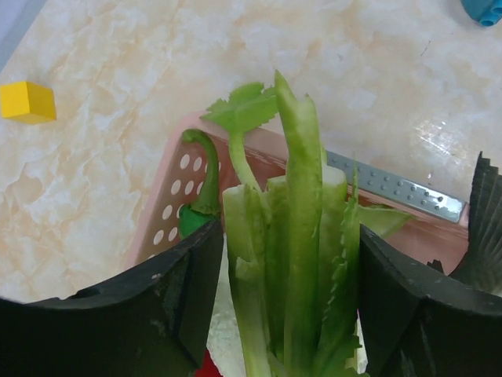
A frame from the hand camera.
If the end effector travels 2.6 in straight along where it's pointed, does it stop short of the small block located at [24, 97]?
yes
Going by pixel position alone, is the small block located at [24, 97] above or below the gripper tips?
above
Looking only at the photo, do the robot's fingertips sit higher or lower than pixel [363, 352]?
higher
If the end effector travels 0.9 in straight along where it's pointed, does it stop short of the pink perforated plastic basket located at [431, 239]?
yes
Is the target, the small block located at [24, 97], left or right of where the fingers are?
left
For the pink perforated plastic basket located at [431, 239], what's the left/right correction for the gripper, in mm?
right by 101 mm
